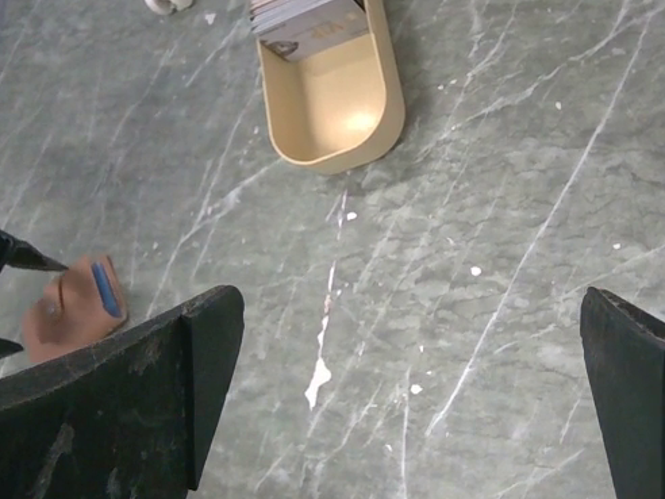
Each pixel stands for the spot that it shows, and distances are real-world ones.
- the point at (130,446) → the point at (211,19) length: 21 inches
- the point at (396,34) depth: 19 inches
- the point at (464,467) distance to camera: 16 inches
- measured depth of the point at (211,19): 23 inches
